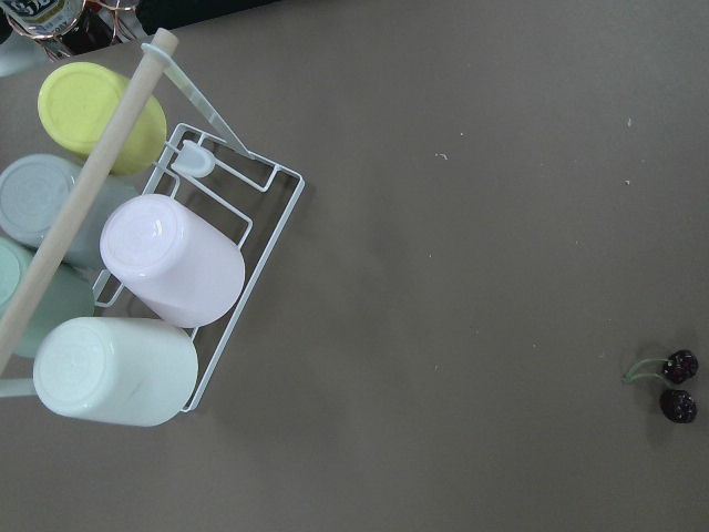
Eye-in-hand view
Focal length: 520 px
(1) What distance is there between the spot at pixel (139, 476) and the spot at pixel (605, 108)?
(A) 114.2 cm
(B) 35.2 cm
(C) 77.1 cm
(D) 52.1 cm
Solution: (D) 52.1 cm
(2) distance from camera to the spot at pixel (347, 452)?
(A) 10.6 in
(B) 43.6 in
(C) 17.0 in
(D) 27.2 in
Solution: (C) 17.0 in
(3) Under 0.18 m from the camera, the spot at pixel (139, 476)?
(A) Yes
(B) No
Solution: (B) No
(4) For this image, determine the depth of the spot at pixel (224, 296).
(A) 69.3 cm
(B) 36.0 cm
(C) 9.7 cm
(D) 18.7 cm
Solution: (B) 36.0 cm
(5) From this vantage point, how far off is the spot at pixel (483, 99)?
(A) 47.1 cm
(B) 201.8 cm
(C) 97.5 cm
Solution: (A) 47.1 cm
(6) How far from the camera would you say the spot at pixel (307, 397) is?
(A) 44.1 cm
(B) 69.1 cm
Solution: (A) 44.1 cm
